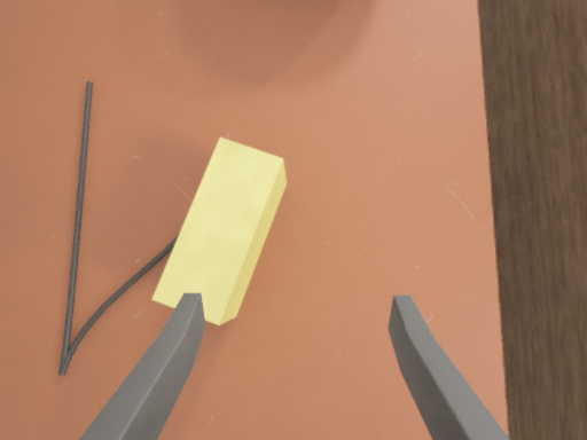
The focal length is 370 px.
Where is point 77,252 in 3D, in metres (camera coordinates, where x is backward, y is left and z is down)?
(-0.322, 0.190, 0.029)

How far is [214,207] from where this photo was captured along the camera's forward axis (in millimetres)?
262

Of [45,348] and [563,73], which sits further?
[563,73]

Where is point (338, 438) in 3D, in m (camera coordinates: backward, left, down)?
(-0.295, -0.037, 0.176)

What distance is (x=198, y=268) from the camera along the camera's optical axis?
0.837 ft

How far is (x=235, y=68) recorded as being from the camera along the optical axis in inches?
13.94

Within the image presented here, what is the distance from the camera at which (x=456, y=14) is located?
0.36 metres

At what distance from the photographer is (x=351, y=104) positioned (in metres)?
0.34

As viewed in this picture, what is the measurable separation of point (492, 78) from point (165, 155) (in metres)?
1.02

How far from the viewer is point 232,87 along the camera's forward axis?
0.35 meters

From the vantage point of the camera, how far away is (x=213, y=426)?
29.9cm

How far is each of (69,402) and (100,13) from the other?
365 millimetres

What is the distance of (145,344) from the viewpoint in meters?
0.31

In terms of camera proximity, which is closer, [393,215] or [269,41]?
[393,215]

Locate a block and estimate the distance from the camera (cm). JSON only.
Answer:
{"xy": [225, 230], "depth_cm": 25.9}

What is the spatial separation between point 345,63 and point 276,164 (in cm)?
15.3

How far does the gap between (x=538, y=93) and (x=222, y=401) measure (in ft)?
2.99

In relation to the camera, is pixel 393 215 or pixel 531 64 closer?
pixel 393 215
